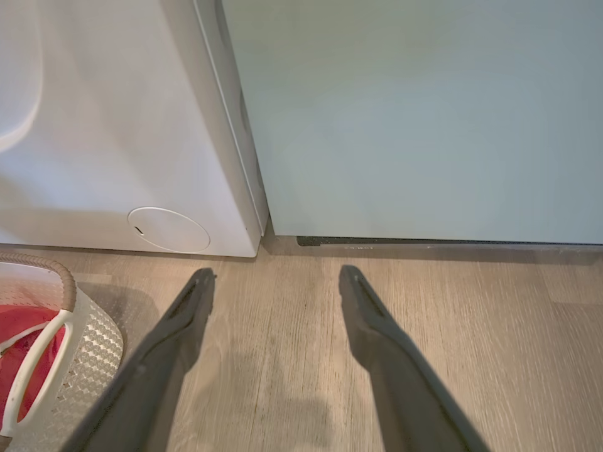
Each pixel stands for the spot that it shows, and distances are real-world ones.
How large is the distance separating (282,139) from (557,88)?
0.198m

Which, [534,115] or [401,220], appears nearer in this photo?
[534,115]

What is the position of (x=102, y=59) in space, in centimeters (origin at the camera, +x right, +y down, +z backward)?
(-14.4, -12.1, -20.4)

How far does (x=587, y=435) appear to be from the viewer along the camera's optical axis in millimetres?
323

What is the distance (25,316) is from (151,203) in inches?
9.17

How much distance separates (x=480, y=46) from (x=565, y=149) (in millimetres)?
130

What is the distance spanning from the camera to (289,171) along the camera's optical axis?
11.59 inches

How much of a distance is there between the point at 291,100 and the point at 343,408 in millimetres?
329

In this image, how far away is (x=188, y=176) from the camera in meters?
0.304

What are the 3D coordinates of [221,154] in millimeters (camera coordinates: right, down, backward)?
(-76, -68, -283)

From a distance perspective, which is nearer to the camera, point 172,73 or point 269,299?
point 172,73

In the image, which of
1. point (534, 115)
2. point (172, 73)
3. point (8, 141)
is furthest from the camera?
point (8, 141)

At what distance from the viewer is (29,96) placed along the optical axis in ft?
0.816

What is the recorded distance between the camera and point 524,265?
1.465ft

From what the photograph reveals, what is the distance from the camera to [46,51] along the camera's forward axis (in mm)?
200

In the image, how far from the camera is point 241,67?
0.211m

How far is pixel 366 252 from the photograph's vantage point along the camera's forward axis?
0.470 meters
